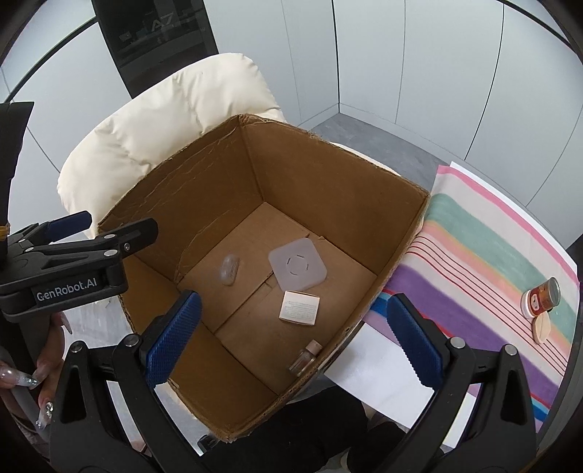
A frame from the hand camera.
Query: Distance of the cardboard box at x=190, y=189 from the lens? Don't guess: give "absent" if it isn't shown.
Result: Around 32.8 centimeters
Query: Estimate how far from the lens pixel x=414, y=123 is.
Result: Around 103.6 centimeters
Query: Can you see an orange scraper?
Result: No
